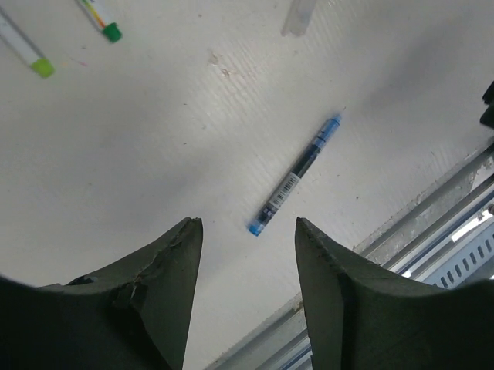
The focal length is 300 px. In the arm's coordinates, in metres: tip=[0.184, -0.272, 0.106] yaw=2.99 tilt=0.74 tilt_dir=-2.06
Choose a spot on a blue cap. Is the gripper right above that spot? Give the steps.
Blue cap: at (256, 227)
Where the gripper would land: (216, 190)
Gap right in the image ≈ 0.031 m
Gap up in the image ≈ -0.031 m
Image right, in the arm's axes = (cos(yaw), sin(yaw)) = (cos(2.99), sin(2.99)) = (-0.989, 0.151)
Image up, in the arm's axes = (-sin(yaw), cos(yaw)) = (-0.151, -0.989)
Move = gap right × image right + gap up × image up = 0.031 × (-0.989, 0.151) + (-0.031) × (-0.151, -0.989) = (-0.026, 0.035) m
Target = tip + move = (0.184, -0.272) + (-0.026, 0.035) = (0.158, -0.237) m
Length of the move = √((-0.026)² + 0.035²) = 0.044 m
Lined up (within 0.02 m)? 0.044 ≥ 0.02, so no
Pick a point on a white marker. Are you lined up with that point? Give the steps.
White marker: at (19, 38)
Where the gripper would land: (216, 190)
Gap right in the image ≈ -0.115 m
Gap up in the image ≈ 0.098 m
Image right, in the arm's axes = (cos(yaw), sin(yaw)) = (cos(2.99), sin(2.99)) = (-0.989, 0.151)
Image up, in the arm's axes = (-sin(yaw), cos(yaw)) = (-0.151, -0.989)
Move = gap right × image right + gap up × image up = -0.115 × (-0.989, 0.151) + 0.098 × (-0.151, -0.989) = (0.099, -0.114) m
Target = tip + move = (0.184, -0.272) + (0.099, -0.114) = (0.283, -0.386) m
Length of the move = √(0.099² + (-0.114)²) = 0.151 m
Lined up (within 0.02 m)? 0.151 ≥ 0.02, so no
